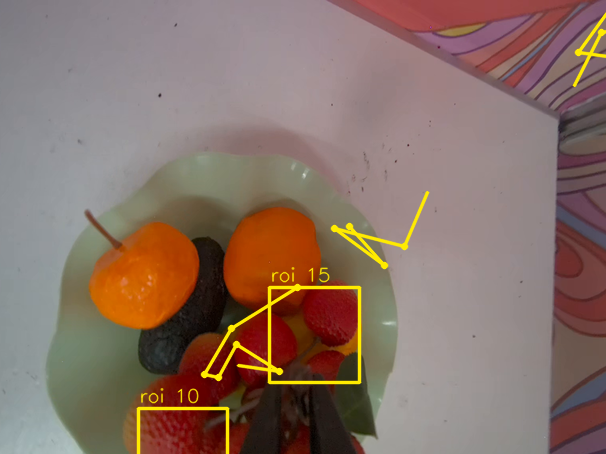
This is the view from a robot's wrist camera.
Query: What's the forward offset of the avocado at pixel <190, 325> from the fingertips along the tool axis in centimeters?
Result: 7.5
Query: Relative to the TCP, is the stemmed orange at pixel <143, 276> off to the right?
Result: no
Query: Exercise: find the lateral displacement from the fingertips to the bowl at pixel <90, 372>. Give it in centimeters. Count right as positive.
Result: -12.1
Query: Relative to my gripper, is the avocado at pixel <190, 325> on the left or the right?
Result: left
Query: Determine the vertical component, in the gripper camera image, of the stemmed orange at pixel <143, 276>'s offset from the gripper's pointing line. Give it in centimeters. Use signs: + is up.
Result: +0.7
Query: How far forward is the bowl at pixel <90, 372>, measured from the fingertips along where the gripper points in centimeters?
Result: 5.0
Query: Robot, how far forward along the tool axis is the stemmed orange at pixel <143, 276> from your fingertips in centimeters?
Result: 5.7
